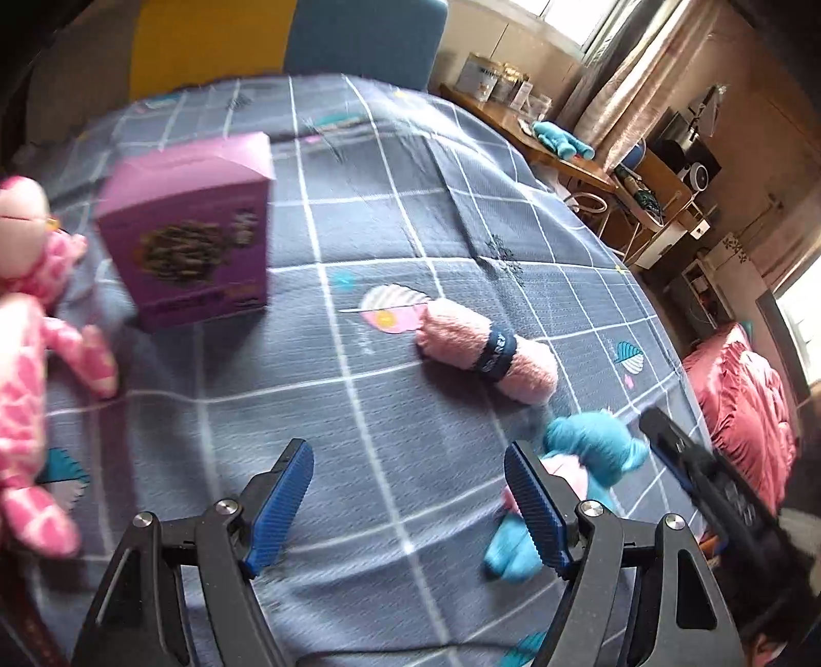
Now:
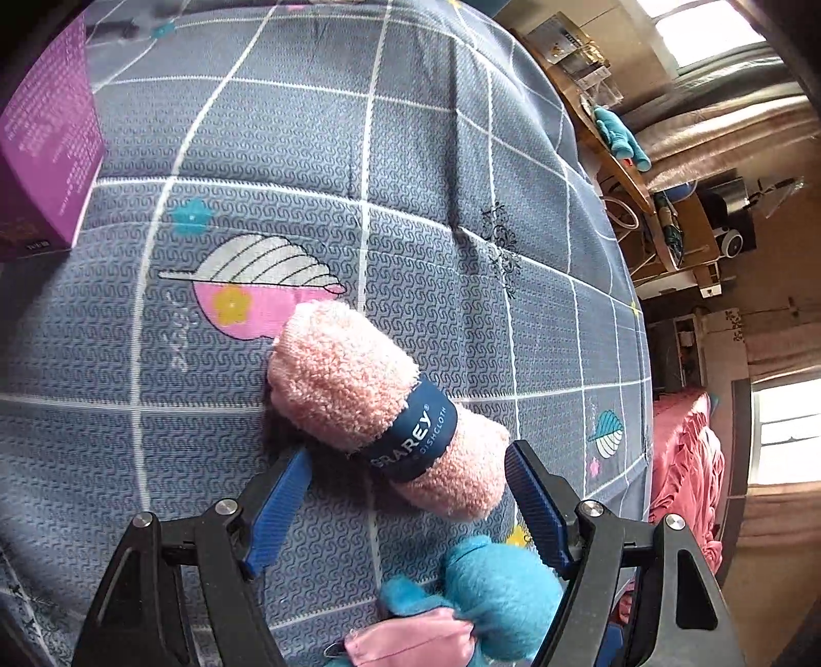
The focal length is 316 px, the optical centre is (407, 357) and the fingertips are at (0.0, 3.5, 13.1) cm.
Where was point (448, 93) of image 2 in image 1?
[437, 177]
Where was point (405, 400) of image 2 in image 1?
[489, 329]
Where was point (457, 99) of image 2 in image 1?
[444, 179]
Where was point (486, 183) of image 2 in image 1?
[482, 226]
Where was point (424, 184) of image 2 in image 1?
[450, 239]
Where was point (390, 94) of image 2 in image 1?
[406, 189]
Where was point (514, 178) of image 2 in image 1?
[497, 215]
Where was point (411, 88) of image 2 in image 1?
[416, 182]
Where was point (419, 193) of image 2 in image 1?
[449, 244]
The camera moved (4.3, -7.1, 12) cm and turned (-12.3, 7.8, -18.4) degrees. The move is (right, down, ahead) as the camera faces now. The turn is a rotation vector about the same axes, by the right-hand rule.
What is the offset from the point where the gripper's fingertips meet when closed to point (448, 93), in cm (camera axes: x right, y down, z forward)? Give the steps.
In image 1: (437, 177)
Lens distortion: too large to triangulate
Depth by eye ≈ 17.9 cm
Right of the camera ≈ 3.1 cm
Down from the camera ≈ -20.5 cm
From the fingertips = (right, down, depth) - fingertips = (3.1, -20.5, 17.9) - (0.0, 3.5, 13.1) = (3.1, -24.0, 4.8) cm
If I closed now, would that point be between the fingertips? no
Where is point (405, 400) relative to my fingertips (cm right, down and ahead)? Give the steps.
In image 1: (489, 329)
Lens distortion: small
Corrected for the turn = (489, 329) rotated by (12.3, -7.8, 18.4) degrees = (462, 282)
Disparity in y = 282 - 400 = -118 px
Pixels from centre = 282 - 357 = -75 px
Depth = (focal length * move down - pixels from centre * move ahead) / disparity = (316 * (-7.1) - (-75) * 12) / (-118) = (-2243.6 - (-900)) / (-118) = -1343.6 / (-118) = 11.4 cm
Right of the camera = (x - centre x) * depth / focal length = (405 - 407) * 11.4 / 316 = -0.1 cm
Down from the camera = (y - centre y) * depth / focal length = (400 - 357) * 11.4 / 316 = 1.6 cm
From the fingertips = (right, down, depth) - fingertips = (-0.1, 1.6, 11.4) - (0.0, 3.5, 13.1) = (-0.1, -1.9, -1.7) cm
If I closed now, would that point be between the fingertips? no
